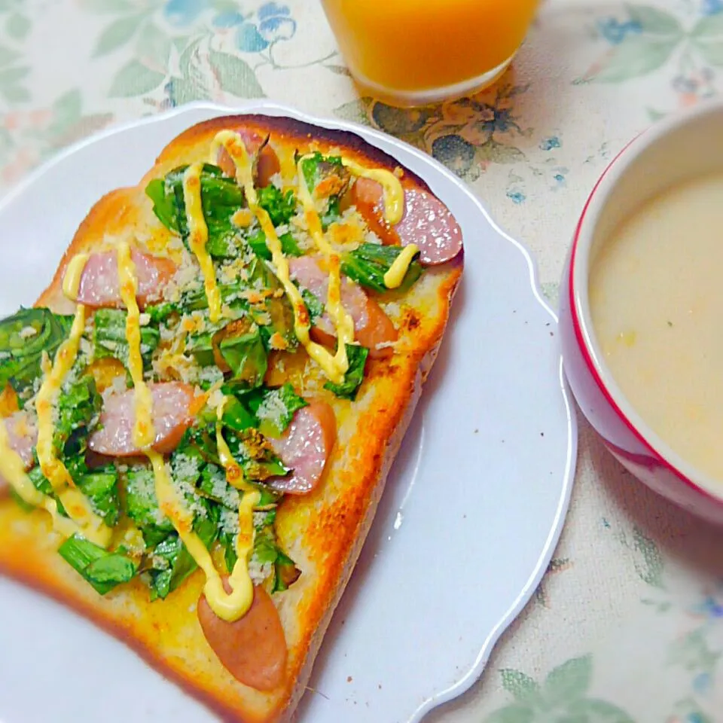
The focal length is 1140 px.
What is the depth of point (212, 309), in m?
0.34
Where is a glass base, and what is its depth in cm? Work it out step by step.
Position in the image: (433, 93)
Opposite edges: (365, 91), (504, 71)
Size in the image = √((504 − 365)² + (91 − 71)²) = 140 px
True size ≈ 4.8 cm
Distance from the camera = focal length × true size ÷ size in the image = 1140 × 4.8 ÷ 140 = 39.1 cm
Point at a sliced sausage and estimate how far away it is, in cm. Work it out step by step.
Position in the image: (248, 642)
Opposite edges: (202, 595), (279, 684)
Size in the image = √((279 − 202)² + (684 − 595)²) = 118 px
True size ≈ 3.2 cm
Distance from the camera = focal length × true size ÷ size in the image = 1140 × 3.2 ÷ 118 = 30.9 cm
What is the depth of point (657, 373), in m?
0.29
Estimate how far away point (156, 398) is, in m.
0.33
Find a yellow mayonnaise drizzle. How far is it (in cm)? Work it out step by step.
Position in the image: (160, 469)
Opposite edges: (118, 246), (227, 620)
Size in the image = √((227 − 118)² + (620 − 246)²) = 390 px
True size ≈ 11.0 cm
Distance from the camera = focal length × true size ÷ size in the image = 1140 × 11.0 ÷ 390 = 32.2 cm
